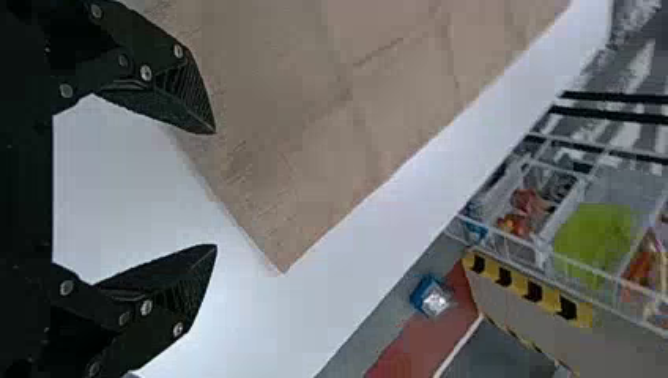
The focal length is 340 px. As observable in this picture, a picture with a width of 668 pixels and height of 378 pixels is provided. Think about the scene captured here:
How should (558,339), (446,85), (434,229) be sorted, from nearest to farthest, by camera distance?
(446,85)
(434,229)
(558,339)

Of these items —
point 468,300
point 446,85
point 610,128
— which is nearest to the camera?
point 446,85

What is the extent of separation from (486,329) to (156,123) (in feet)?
11.191

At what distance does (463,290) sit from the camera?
2.585m

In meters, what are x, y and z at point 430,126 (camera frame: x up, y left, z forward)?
(0.099, -0.150, 0.558)

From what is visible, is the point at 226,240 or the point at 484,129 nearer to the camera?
the point at 226,240

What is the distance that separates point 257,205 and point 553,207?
231.4 cm

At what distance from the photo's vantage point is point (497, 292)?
2341mm

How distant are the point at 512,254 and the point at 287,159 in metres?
1.795

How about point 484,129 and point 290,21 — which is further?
point 484,129

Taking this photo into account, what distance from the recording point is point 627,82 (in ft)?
11.601

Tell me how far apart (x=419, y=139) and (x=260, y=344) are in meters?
0.387

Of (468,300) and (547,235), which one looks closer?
(547,235)

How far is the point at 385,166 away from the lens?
1.704ft

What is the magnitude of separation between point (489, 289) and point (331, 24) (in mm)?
2445

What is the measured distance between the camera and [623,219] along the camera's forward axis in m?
1.480

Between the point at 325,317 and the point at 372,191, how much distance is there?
0.691 feet

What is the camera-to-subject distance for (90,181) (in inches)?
11.79

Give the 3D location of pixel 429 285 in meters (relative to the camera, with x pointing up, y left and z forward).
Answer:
(-0.610, -0.559, 2.118)

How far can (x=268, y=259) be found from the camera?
43.7 centimetres

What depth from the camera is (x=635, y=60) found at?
3488 mm

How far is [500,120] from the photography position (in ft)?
2.243

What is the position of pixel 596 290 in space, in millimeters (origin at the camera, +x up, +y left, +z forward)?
(-445, -1109, 1461)
